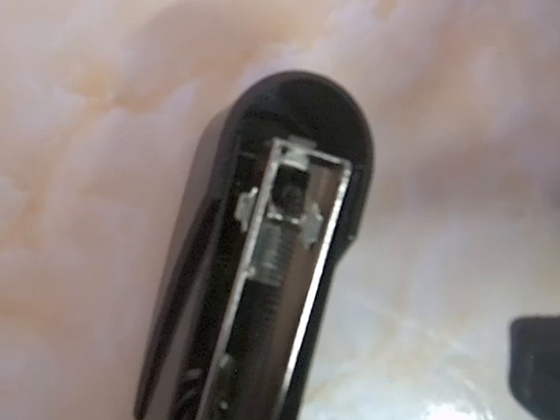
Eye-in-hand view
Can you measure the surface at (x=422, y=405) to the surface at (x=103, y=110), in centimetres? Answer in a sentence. A straight line from the surface at (x=422, y=405) to the surface at (x=103, y=110) would be 9.3 cm long.
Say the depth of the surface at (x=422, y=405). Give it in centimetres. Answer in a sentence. The camera is separated from the surface at (x=422, y=405) by 13.3 cm.
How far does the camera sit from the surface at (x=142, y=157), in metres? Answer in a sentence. Measured from the camera, the surface at (x=142, y=157) is 0.111 m away.
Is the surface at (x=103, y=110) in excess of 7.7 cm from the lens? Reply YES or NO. YES.
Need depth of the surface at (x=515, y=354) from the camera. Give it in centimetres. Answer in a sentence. The surface at (x=515, y=354) is at a depth of 9.4 cm.
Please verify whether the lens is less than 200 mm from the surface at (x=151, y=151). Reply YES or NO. YES.
